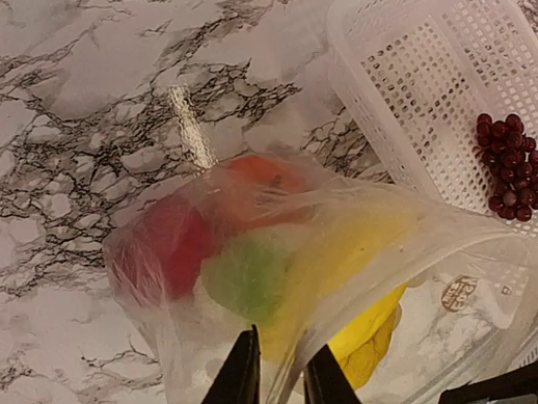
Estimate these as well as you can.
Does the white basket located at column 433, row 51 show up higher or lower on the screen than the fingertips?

higher

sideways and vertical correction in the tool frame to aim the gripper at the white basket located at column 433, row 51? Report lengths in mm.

193 right, 50 up

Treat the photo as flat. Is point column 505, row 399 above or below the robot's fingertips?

below

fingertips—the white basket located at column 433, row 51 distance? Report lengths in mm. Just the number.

407

